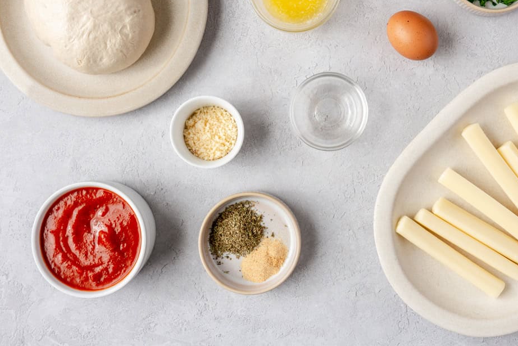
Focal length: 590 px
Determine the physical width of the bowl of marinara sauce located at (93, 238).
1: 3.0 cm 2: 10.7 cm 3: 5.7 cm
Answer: 2
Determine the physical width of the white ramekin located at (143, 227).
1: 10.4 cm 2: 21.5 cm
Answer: 1
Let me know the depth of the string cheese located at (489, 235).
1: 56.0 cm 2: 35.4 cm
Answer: 1
